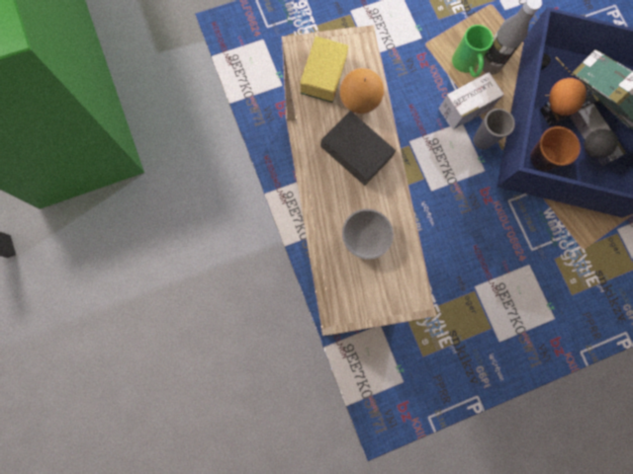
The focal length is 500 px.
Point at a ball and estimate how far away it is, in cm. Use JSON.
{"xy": [600, 143], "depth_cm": 110.7}
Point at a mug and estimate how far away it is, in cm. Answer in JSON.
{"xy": [469, 55], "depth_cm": 116.1}
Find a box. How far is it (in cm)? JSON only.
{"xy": [471, 101], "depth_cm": 113.7}
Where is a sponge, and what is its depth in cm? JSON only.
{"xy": [323, 69], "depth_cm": 81.4}
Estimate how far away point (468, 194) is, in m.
1.169
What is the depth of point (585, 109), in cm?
118.0
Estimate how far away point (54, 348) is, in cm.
184.9
